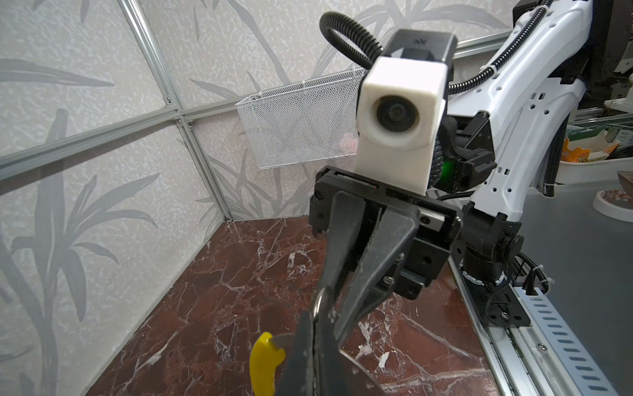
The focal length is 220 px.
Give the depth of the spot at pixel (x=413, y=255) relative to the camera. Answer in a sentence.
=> The spot at pixel (x=413, y=255) appears at a camera distance of 158 mm.
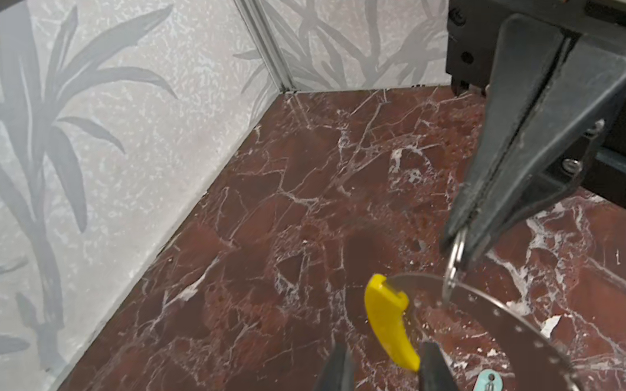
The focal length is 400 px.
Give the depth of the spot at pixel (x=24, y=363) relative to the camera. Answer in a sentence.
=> The spot at pixel (x=24, y=363) appears at a camera distance of 590 mm.
